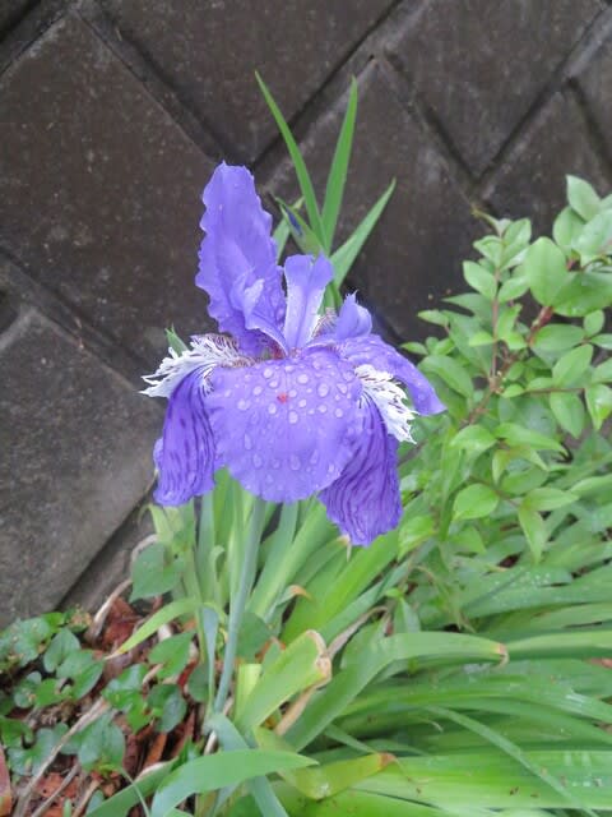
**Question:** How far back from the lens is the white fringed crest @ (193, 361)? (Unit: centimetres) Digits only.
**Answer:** 33.1

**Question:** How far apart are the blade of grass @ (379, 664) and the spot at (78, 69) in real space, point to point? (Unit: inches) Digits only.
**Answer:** 10.7

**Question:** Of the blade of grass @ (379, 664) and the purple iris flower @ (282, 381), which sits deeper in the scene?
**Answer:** blade of grass

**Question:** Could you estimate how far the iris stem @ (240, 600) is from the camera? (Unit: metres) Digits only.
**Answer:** 0.377

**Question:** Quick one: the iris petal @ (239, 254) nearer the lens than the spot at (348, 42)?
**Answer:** yes

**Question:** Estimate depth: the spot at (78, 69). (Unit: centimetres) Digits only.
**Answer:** 46.1

